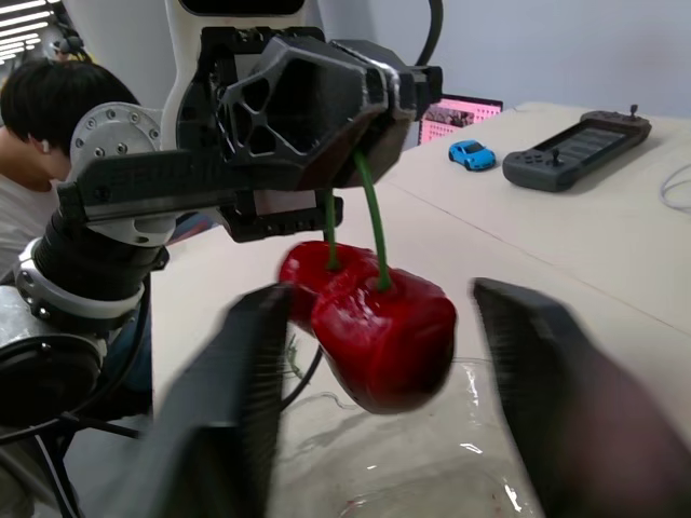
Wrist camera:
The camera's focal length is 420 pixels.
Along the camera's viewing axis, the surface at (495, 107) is 87.8 centimeters out.
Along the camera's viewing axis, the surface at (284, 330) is 8.6 centimeters out.
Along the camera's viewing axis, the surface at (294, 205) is 13.2 centimeters out.
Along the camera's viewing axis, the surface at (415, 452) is 27.2 centimeters out.
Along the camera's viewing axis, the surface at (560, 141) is 56.4 centimeters out.
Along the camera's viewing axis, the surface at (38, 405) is 24.6 centimeters out.
